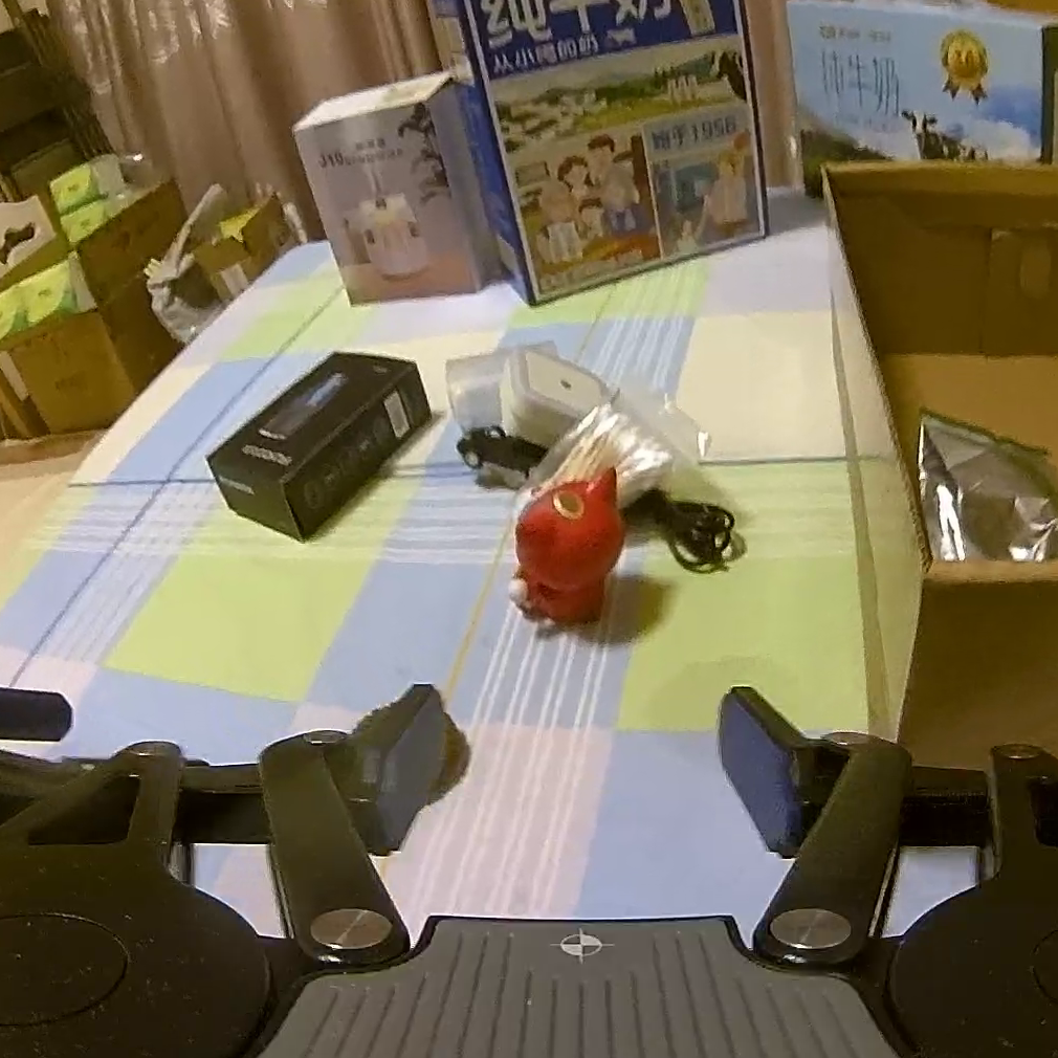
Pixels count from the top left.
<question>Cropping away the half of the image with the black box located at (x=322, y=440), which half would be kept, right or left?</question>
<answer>right</answer>
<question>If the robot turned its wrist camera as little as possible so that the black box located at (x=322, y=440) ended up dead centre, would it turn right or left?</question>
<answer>left</answer>
